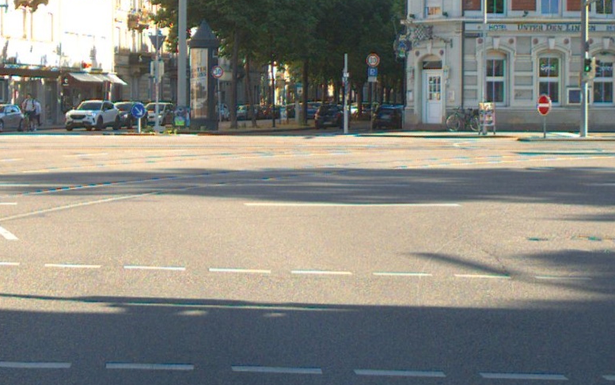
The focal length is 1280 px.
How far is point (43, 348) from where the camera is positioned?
24.6 feet

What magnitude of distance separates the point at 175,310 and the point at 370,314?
1335 mm

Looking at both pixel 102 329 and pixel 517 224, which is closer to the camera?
pixel 102 329

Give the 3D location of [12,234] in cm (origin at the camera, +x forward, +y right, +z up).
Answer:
(1273, -297, -40)

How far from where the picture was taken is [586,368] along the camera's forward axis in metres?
7.51

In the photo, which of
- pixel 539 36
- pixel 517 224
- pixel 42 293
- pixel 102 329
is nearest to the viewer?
pixel 102 329

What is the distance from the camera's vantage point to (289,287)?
9.92 m

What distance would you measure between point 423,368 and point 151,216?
26.0 ft

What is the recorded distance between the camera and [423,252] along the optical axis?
40.6 ft

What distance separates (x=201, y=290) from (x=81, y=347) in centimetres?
230

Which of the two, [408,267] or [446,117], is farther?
[446,117]

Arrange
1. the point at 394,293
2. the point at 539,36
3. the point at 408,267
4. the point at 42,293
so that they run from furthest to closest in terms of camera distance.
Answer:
1. the point at 539,36
2. the point at 408,267
3. the point at 394,293
4. the point at 42,293

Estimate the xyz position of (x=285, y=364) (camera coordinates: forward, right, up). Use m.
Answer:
(7.34, -0.13, -0.92)

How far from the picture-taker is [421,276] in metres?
10.8

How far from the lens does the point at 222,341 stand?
25.6ft

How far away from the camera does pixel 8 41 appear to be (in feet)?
252

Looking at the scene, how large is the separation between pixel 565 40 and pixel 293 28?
54.6 feet

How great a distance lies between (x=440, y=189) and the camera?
1955 cm

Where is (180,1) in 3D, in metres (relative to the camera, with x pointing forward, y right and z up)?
(60.97, -6.10, 8.71)

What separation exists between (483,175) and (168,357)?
15988 mm

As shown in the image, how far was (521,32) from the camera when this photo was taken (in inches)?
2305

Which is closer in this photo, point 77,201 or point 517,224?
point 517,224

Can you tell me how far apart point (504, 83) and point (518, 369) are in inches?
2063
